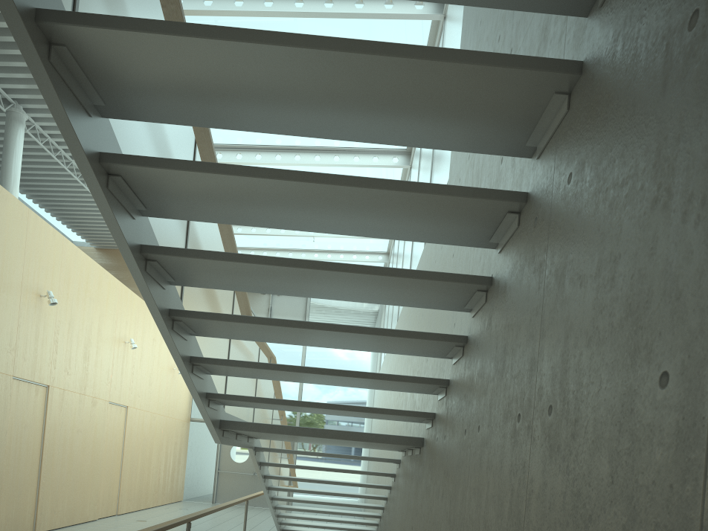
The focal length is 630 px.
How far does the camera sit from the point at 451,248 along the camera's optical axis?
4.30 m

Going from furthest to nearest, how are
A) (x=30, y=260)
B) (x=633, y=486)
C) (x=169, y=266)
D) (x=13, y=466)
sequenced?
(x=30, y=260) > (x=13, y=466) > (x=169, y=266) > (x=633, y=486)

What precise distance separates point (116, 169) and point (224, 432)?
271 cm

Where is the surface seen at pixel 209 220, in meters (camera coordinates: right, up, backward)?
(-0.61, 0.18, -2.85)

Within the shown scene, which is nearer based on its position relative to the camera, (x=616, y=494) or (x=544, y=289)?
(x=616, y=494)

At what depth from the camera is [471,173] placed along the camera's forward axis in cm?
384

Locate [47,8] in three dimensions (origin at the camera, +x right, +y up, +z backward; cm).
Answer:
(-87, 69, -208)

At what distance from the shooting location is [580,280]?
1.68 metres

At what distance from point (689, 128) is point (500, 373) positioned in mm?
1320

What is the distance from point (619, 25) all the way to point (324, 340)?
2156mm

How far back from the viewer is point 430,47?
2.00m

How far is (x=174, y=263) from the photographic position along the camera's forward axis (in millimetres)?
2933

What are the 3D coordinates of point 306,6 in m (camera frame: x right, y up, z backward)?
(-0.48, 2.46, -7.34)

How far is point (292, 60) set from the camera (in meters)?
2.05

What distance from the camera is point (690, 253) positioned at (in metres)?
1.13

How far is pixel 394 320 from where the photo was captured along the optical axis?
1082 centimetres

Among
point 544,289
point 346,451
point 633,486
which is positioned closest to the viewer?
point 633,486

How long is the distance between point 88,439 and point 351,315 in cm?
840

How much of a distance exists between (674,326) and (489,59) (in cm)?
109

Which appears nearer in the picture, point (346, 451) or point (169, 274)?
point (169, 274)

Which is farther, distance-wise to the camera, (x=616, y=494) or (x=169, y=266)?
(x=169, y=266)

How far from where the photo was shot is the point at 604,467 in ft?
4.24

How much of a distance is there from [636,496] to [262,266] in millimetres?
2008
